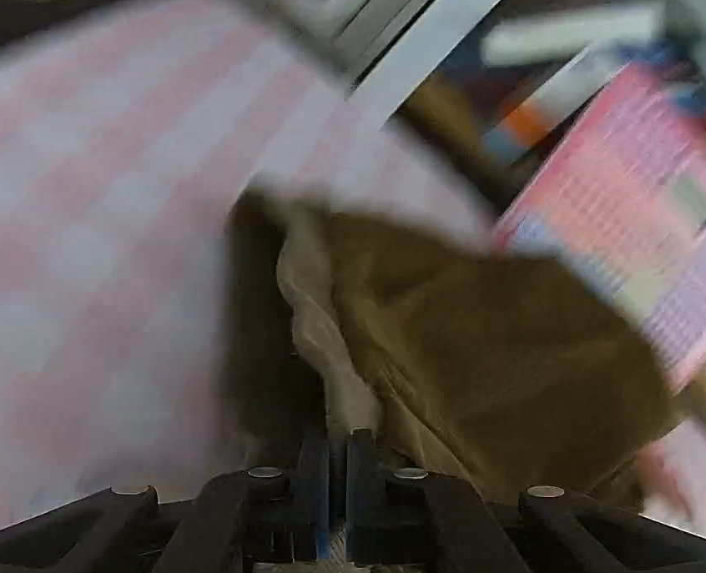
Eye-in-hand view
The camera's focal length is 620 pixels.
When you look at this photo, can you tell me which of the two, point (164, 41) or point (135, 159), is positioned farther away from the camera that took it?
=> point (164, 41)
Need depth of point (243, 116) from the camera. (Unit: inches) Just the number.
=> 16.0
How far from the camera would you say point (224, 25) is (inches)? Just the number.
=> 18.6
